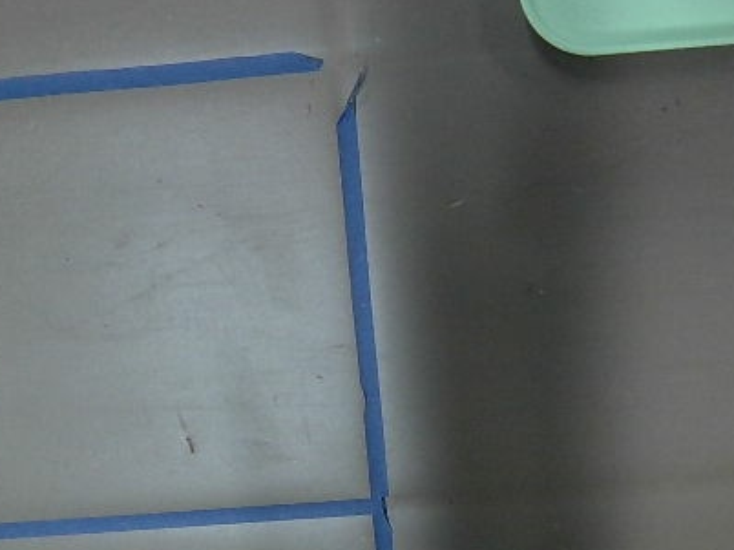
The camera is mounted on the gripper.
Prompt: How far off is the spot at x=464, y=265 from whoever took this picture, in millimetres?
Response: 432 millimetres

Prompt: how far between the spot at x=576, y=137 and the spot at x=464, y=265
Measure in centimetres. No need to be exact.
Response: 8 centimetres

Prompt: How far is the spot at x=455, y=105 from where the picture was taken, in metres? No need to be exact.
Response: 0.42 metres

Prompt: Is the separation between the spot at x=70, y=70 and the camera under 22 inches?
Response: yes

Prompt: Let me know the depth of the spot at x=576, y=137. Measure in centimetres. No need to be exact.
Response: 42 centimetres

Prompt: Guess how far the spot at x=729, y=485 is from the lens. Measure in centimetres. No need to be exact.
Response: 45 centimetres

